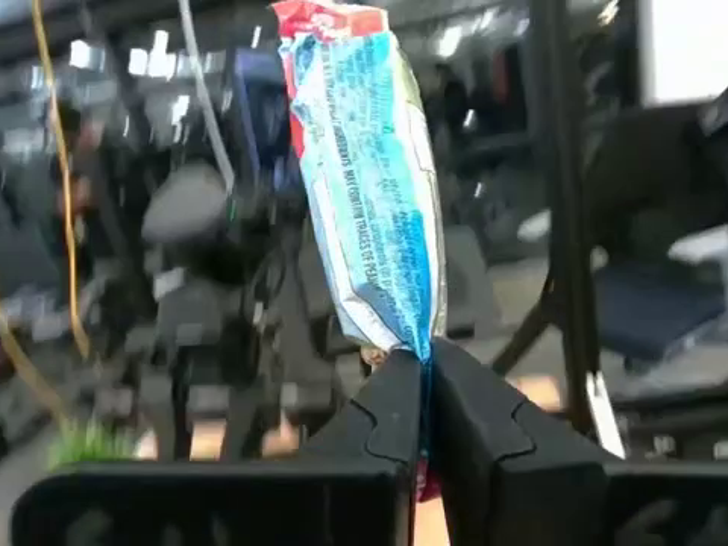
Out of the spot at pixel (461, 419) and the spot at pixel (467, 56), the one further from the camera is the spot at pixel (467, 56).
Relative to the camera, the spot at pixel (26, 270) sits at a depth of 3.25 m.
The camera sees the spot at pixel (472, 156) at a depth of 3.28 m.
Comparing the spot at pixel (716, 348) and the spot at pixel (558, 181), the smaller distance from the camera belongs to the spot at pixel (558, 181).
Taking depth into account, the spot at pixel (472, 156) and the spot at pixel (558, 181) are 2.88 m apart.
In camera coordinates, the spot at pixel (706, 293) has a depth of 1.56 m.
